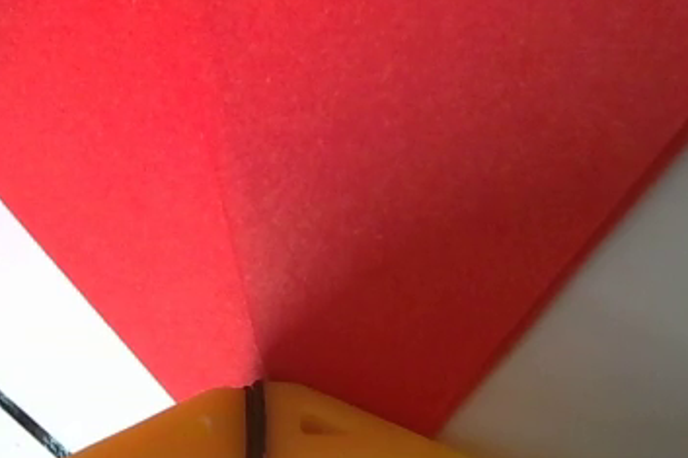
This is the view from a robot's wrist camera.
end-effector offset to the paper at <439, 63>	right: 1.6 centimetres / up: 4.8 centimetres / back: 0.2 centimetres
